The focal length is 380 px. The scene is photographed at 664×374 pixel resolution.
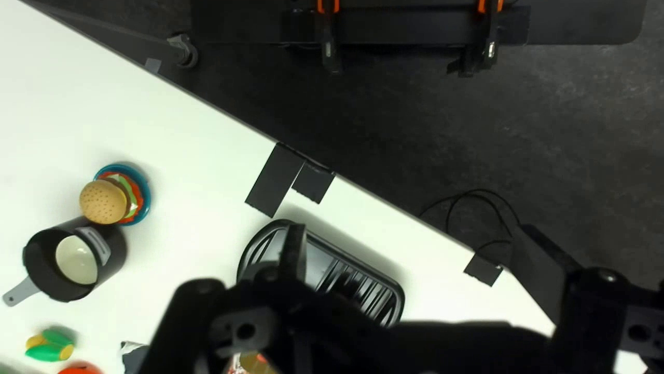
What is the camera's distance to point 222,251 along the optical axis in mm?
607

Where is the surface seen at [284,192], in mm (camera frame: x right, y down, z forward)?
(-76, 7, 576)

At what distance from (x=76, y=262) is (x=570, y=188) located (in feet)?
4.57

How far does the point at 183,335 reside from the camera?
3.52 inches

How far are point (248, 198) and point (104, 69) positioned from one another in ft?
0.92

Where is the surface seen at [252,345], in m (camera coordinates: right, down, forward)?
(-0.025, 0.048, 0.116)

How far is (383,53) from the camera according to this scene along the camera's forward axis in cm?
126.2

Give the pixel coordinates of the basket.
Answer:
(255,364)

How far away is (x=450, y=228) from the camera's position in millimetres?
1363

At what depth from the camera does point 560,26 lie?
49.6 centimetres

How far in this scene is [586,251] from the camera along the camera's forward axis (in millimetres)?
1327

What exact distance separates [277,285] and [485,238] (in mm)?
1373

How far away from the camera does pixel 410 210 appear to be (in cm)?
136.4

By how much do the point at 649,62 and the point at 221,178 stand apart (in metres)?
1.35

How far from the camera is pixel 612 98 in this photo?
121.7 centimetres

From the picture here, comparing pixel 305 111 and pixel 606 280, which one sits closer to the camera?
pixel 606 280

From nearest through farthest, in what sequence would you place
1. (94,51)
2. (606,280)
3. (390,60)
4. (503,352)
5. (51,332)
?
(503,352) → (606,280) → (94,51) → (51,332) → (390,60)

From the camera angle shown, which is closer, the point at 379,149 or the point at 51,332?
the point at 51,332
